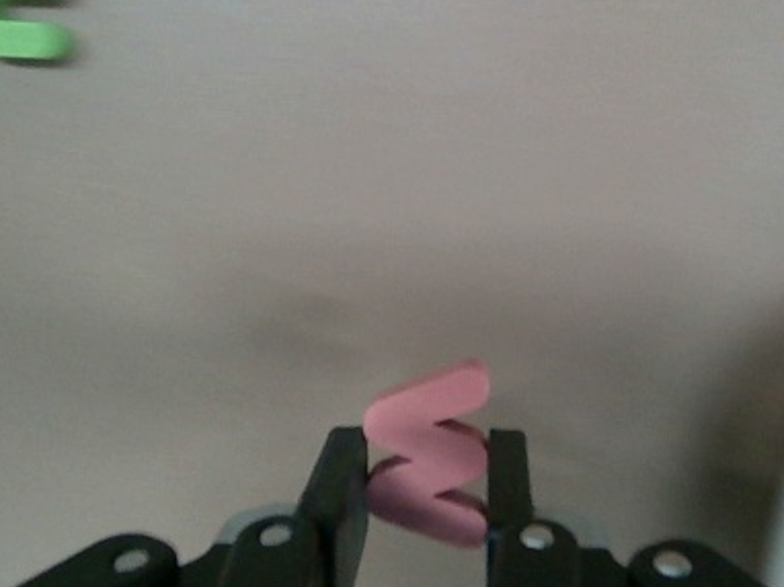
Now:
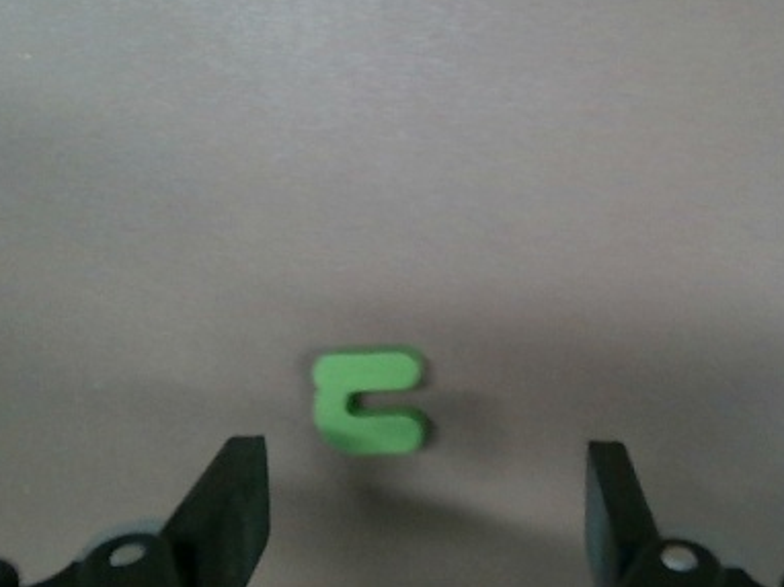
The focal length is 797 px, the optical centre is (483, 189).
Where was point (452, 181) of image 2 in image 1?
out of view
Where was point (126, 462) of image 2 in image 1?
out of view
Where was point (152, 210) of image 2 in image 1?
out of view
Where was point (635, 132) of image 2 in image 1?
out of view
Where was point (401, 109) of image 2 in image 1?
out of view
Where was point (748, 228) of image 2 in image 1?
out of view
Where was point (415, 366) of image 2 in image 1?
out of view
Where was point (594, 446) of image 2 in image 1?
on the gripper
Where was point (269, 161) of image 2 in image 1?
out of view
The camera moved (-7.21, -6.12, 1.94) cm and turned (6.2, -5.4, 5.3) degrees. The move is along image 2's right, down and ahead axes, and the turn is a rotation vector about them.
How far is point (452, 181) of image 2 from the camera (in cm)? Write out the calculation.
Same point in image 1: out of view, so can't triangulate
Depth by eye ≈ 18.8 cm
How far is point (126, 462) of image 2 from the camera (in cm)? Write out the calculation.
Same point in image 1: out of view, so can't triangulate
Depth by eye ≈ 19.1 cm
